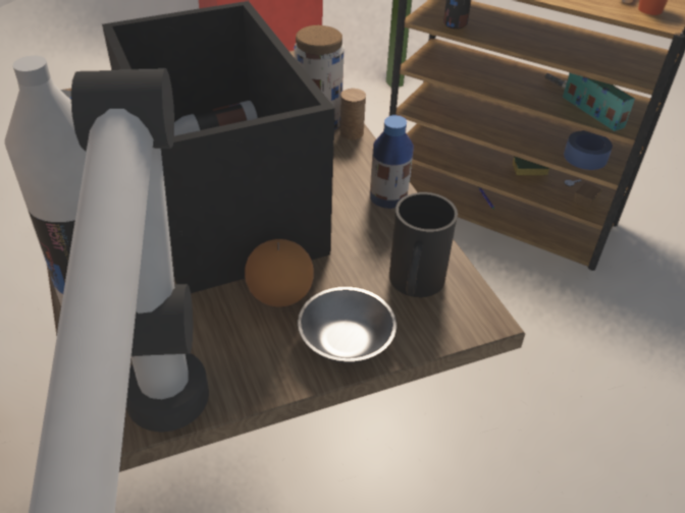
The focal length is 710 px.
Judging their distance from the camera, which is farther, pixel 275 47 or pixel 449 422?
pixel 449 422

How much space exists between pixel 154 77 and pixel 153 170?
3.09 inches

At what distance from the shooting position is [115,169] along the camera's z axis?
1.760 ft

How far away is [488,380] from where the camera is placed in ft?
5.650

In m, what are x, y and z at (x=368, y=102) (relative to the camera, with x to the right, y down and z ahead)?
(0.096, -0.571, 2.639)

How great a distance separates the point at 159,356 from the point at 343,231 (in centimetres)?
36.5

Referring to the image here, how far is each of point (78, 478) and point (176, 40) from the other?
2.260 feet

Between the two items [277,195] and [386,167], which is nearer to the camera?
[277,195]

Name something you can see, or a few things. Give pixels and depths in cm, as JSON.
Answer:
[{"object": "bottle", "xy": [390, 164], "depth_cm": 95.2}, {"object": "bowl", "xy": [347, 325], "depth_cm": 83.7}, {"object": "mug", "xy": [422, 243], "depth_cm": 81.5}, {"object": "cylinder", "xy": [353, 113], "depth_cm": 109.4}]

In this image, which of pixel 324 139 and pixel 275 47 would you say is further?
pixel 275 47

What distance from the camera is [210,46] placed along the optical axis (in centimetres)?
98.5

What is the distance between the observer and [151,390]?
706 millimetres

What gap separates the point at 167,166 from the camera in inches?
29.10

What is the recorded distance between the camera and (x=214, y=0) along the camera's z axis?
2.602 metres

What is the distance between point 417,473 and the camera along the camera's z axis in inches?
60.34

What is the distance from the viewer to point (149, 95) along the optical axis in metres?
0.568

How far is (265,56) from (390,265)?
1.053 ft

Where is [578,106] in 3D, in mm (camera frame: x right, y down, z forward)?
(602, -384, 1838)
